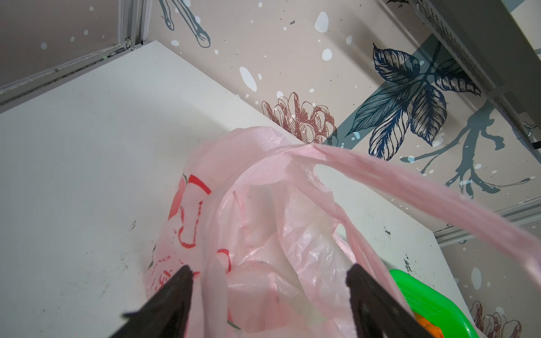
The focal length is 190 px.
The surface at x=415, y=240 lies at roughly 64.2 cm from the camera.
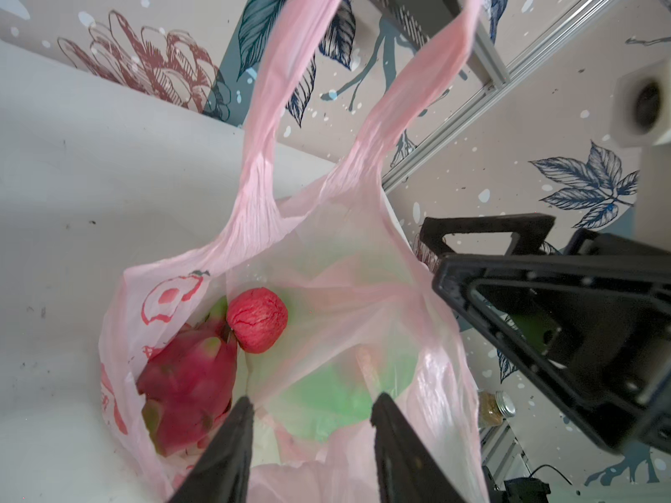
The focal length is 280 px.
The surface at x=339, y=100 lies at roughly 67.4 cm from the camera.
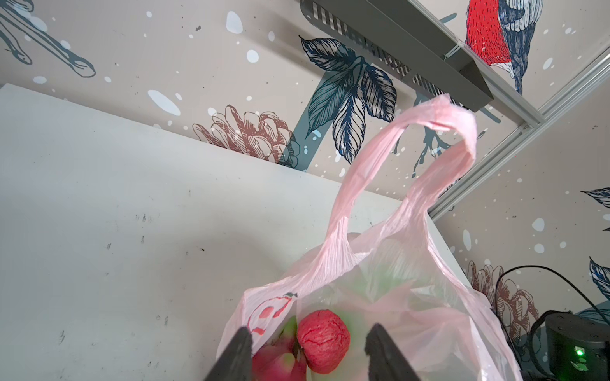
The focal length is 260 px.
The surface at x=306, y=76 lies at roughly 56.7 cm from the camera.
